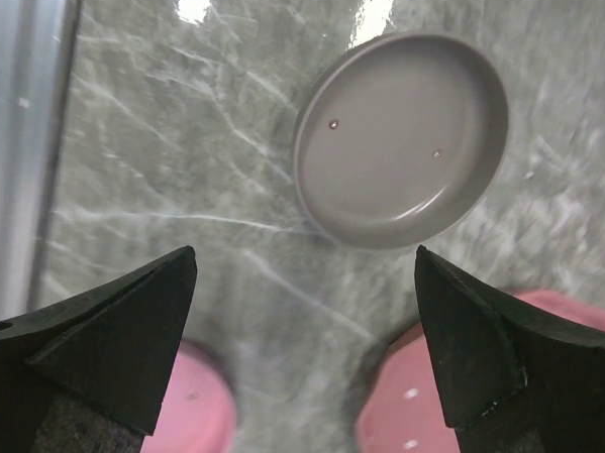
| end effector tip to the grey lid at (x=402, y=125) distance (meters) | 0.11 |
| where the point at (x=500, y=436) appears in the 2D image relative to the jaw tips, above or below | below |
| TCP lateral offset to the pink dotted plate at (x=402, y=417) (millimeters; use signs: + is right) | 64 |
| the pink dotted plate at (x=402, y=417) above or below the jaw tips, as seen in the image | below |
